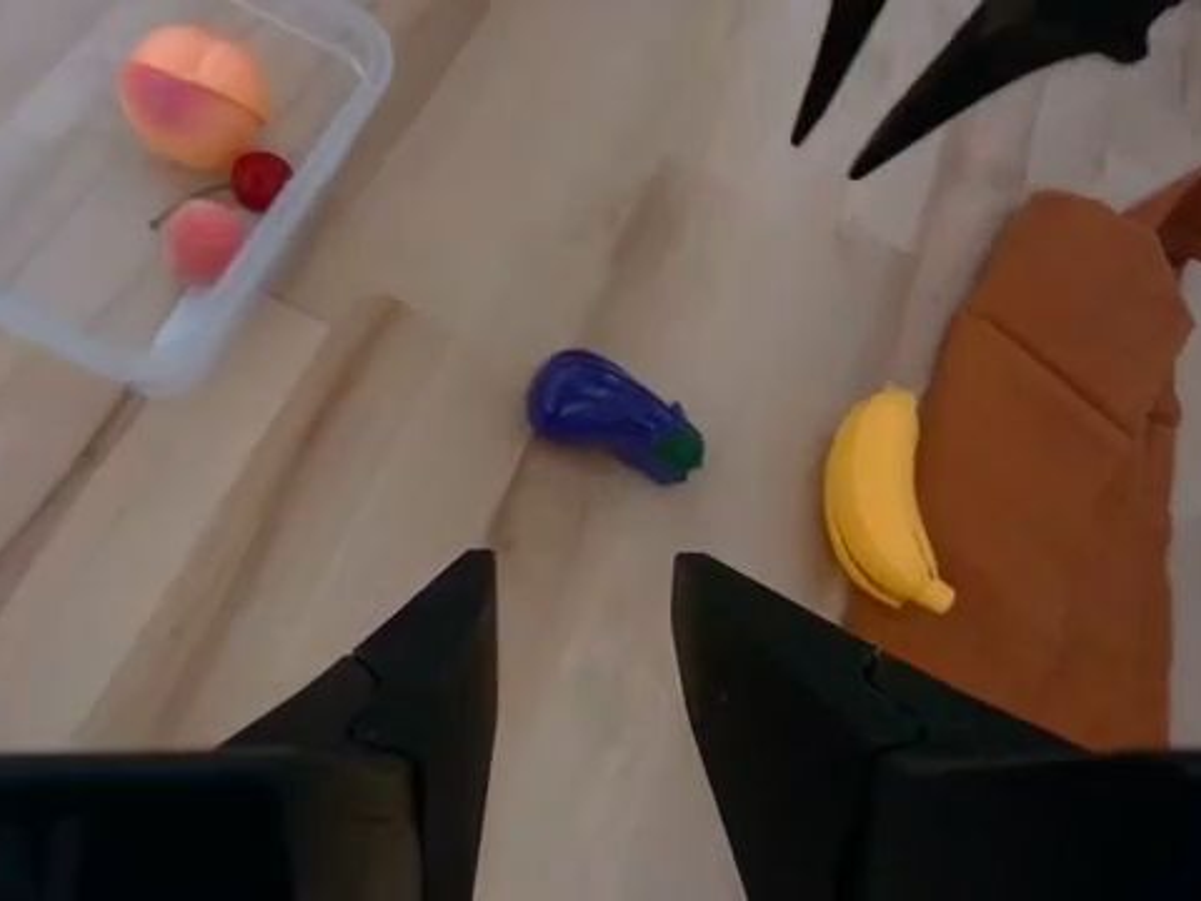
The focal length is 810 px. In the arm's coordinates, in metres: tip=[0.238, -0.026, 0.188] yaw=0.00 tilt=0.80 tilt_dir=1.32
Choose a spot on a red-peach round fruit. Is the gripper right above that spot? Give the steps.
Red-peach round fruit: at (193, 93)
Going straight down, the gripper lands at: (410, 737)
Gap right in the image ≈ -0.099 m
Gap up in the image ≈ 0.217 m
Image right, in the arm's axes = (cos(yaw), sin(yaw)) = (cos(0.00), sin(0.00)) = (1.000, 0.000)
Image up, in the arm's axes = (-sin(yaw), cos(yaw)) = (0.000, 1.000)
Move = gap right × image right + gap up × image up = -0.099 × (1.000, 0.000) + 0.217 × (0.000, 1.000) = (-0.099, 0.217) m
Target = tip + move = (0.238, -0.026) + (-0.099, 0.217) = (0.139, 0.191) m
Distance to move = √((-0.099)² + 0.217²) = 0.239 m
Lined up (within 0.02 m)? 0.239 ≥ 0.02, so no
